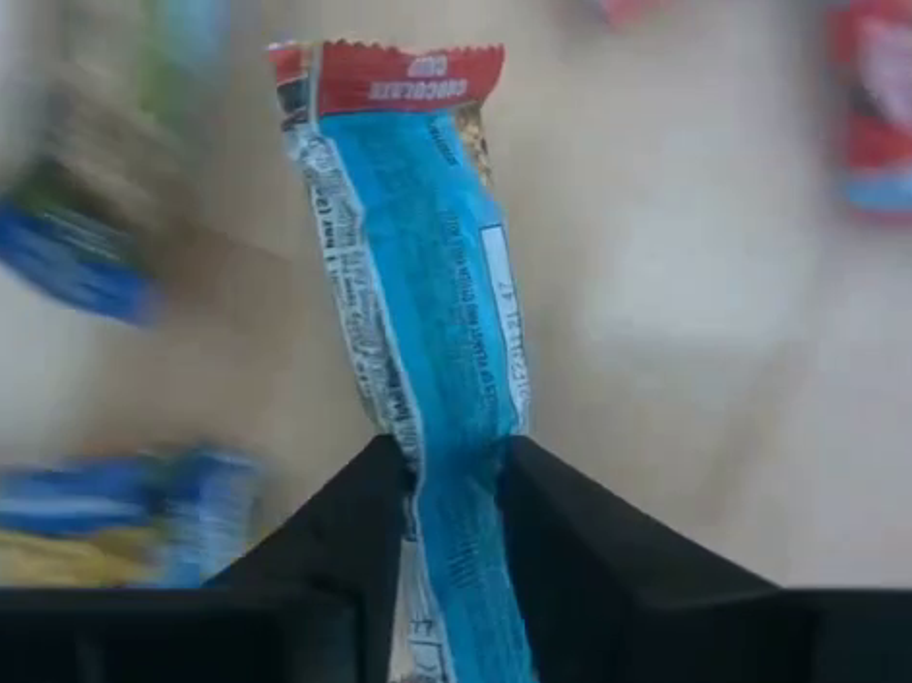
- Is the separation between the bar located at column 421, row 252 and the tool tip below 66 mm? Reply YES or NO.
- YES
